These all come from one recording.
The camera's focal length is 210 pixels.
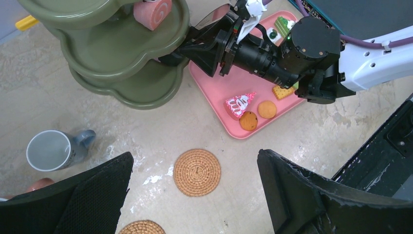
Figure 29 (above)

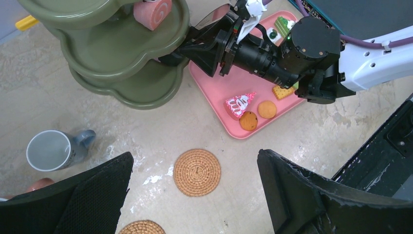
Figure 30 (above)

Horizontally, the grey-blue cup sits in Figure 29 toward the left.
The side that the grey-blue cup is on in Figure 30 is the left.
